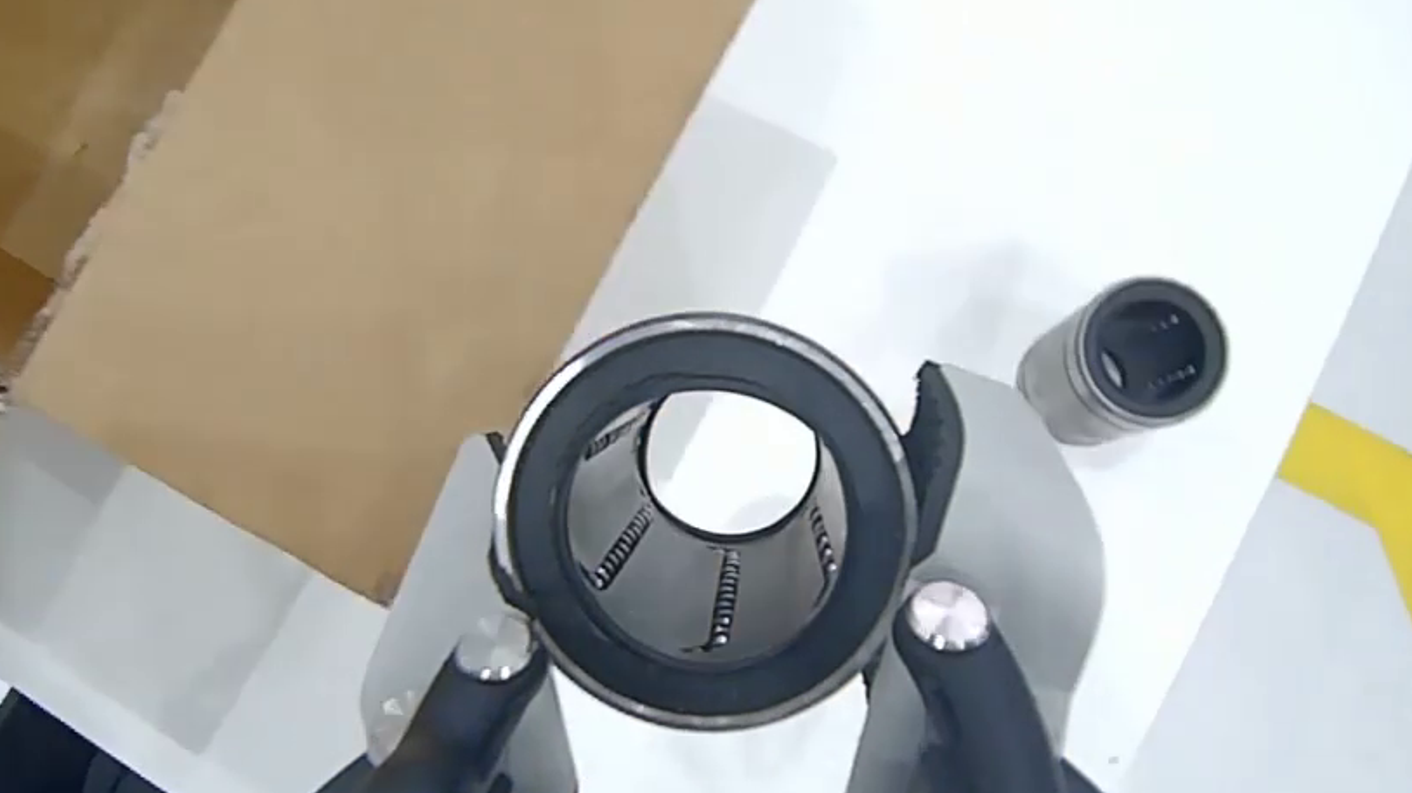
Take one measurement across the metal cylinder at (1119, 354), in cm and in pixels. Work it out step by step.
Real span ≈ 4.8 cm
Edges: (1085, 306), (1169, 423)
Apparent span = √((1169 - 1085)² + (423 - 306)²) = 144 px
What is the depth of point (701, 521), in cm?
34.8
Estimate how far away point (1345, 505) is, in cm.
89.6
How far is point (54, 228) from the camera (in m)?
0.37
